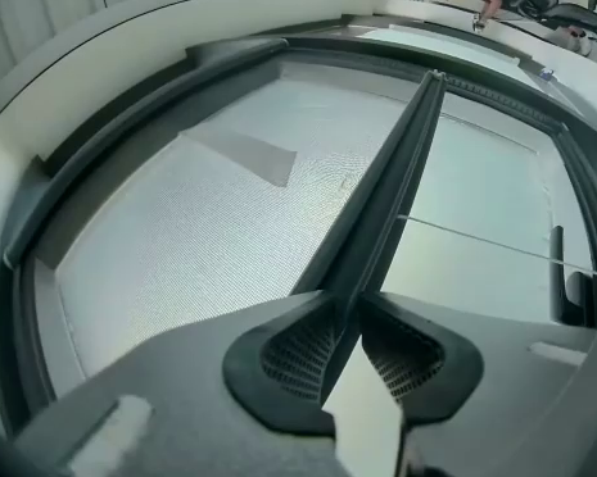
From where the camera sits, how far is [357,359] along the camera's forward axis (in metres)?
0.160

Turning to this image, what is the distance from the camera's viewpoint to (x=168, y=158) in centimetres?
32.9

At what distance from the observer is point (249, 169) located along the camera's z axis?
0.899 feet

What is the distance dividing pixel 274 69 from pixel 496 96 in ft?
1.842

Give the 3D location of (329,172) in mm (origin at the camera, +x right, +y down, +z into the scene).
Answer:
(40, -89, 248)

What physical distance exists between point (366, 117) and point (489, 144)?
25.1cm

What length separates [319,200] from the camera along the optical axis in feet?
0.755

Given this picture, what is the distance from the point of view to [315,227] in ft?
0.708

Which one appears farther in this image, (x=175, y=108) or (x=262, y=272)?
(x=175, y=108)

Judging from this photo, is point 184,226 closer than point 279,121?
Yes

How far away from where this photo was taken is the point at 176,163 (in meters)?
0.317

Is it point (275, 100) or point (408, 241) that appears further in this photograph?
point (275, 100)

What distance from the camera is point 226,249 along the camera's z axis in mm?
224

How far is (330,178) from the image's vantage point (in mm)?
243

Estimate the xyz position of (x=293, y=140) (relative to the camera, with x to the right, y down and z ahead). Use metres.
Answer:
(-0.013, -0.158, 0.292)

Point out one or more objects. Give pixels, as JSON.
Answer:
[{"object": "bar", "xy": [392, 181]}]

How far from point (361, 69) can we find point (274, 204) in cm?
38.8

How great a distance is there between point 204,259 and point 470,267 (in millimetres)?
291
